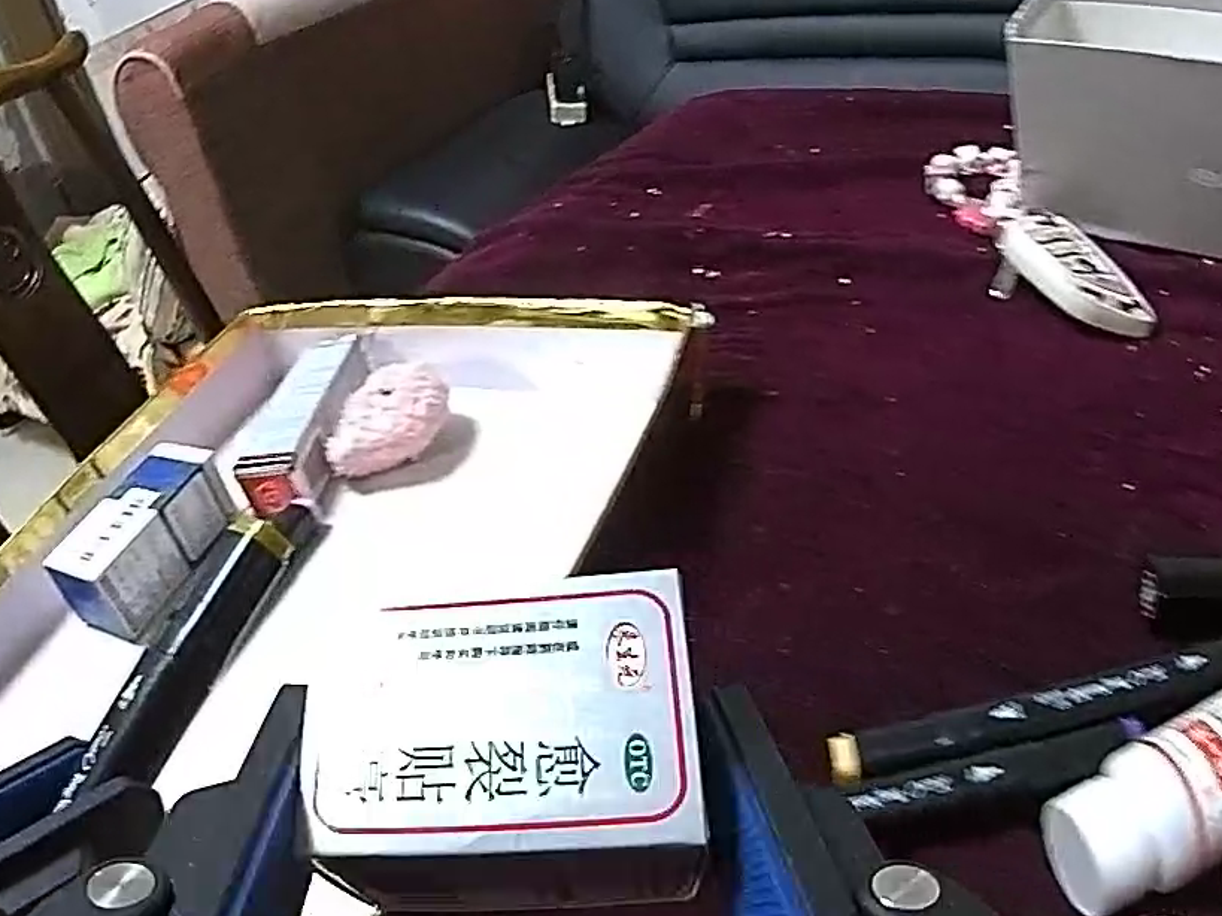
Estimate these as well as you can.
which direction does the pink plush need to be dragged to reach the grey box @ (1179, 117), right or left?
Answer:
right
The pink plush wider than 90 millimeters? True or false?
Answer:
false
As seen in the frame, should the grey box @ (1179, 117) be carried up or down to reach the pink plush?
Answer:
down
